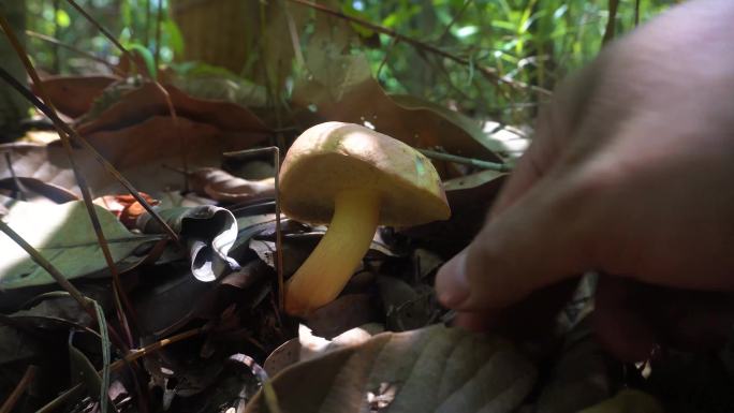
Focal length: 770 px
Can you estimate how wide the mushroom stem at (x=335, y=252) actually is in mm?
16 mm.
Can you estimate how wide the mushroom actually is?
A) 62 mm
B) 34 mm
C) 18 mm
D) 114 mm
A
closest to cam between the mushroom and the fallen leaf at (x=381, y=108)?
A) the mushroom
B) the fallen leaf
A
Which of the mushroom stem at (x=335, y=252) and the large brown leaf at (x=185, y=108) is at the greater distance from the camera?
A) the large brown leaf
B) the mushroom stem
A
